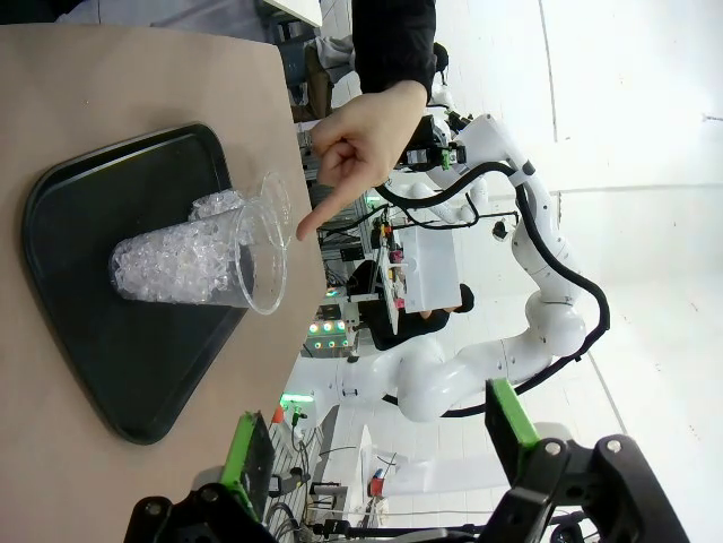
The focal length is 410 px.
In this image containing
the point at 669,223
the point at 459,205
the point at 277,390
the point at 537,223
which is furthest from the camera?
the point at 669,223

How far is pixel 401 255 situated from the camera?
2.75m

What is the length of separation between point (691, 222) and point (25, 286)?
195.94 inches

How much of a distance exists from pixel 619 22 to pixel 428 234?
2.90 metres

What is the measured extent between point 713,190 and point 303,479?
4749 mm

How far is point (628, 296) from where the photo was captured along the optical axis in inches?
143.12

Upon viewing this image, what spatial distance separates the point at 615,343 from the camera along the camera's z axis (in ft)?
10.57

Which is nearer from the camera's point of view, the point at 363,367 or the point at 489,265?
the point at 363,367

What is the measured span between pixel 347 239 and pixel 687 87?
3.71m

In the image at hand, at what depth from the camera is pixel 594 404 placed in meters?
2.81

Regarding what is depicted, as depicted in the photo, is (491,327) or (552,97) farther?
(491,327)

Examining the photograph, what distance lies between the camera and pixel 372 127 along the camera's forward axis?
330mm

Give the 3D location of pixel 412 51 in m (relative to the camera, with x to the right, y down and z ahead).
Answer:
(0.040, -0.223, 0.333)

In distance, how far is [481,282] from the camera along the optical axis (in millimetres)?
4485

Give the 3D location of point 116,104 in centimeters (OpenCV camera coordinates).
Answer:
(-24.7, -18.3, 31.4)

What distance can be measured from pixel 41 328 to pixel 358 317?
283.0cm

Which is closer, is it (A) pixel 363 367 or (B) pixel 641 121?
(A) pixel 363 367

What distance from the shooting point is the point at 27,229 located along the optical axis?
0.22 meters

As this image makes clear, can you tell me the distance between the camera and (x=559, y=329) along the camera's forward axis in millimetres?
760

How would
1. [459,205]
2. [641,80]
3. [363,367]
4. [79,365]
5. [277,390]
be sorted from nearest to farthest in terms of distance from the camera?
[79,365], [277,390], [363,367], [459,205], [641,80]

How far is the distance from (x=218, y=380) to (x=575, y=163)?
3978 mm

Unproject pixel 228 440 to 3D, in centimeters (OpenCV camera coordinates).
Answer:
(-19.1, 19.9, 50.3)

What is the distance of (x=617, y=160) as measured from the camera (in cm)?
338.2
